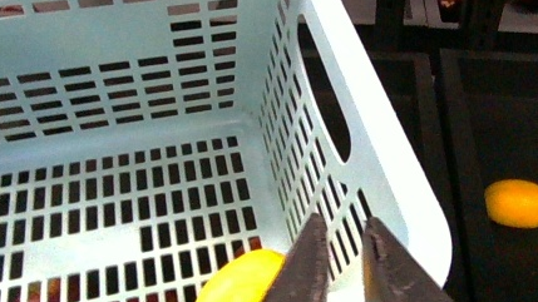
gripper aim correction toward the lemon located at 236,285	left 5.0cm, down 17.9cm
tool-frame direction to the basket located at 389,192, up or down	down
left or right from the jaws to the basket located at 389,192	right
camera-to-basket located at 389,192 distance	21.9cm
